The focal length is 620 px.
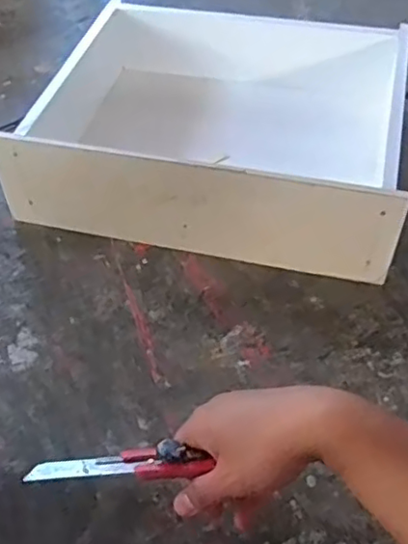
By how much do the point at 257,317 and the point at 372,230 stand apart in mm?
224

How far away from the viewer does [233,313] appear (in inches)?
39.77

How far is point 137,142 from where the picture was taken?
1.251 meters

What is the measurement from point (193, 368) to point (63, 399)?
8.00 inches

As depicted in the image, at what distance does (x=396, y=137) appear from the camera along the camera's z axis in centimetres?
99.9

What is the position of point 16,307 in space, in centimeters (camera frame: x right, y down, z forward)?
(-31.4, 6.0, 102.7)

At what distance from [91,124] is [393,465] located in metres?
1.060

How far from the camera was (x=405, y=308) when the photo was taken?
39.93 inches

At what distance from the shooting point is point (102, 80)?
4.277 ft

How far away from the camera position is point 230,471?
41.8 cm

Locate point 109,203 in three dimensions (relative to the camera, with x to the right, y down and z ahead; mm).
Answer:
(-163, -118, 1060)

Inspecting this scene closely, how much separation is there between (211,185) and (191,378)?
0.305m

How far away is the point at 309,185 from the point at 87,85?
58.9cm

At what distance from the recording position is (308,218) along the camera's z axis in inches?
38.66

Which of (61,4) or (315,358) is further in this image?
(61,4)

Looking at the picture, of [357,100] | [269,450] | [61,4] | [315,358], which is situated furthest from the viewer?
[61,4]

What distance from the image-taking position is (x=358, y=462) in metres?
0.389

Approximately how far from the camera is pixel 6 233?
1.131 meters

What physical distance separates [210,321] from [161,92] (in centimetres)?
56.5

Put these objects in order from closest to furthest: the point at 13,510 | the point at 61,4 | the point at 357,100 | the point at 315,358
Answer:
1. the point at 13,510
2. the point at 315,358
3. the point at 357,100
4. the point at 61,4

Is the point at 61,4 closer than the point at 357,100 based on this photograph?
No

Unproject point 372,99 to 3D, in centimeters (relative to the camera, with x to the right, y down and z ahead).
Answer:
(32.0, -32.6, 119.7)

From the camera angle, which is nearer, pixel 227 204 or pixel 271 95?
pixel 227 204
